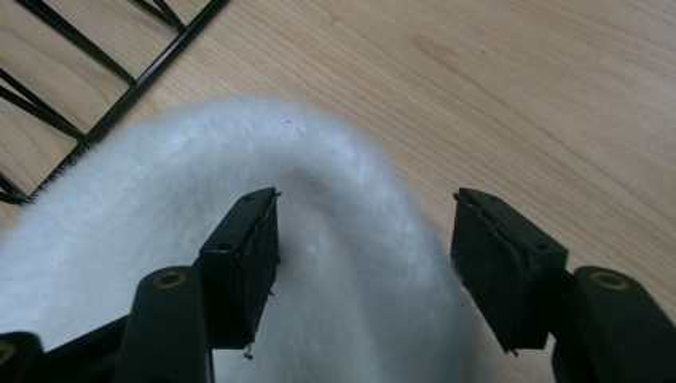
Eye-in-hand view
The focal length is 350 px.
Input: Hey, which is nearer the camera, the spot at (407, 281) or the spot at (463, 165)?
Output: the spot at (407, 281)
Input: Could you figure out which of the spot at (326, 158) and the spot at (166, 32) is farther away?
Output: the spot at (166, 32)
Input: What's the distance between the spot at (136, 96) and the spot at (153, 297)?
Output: approximately 11.6 cm
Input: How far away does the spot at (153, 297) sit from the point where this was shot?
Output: approximately 6.1 cm
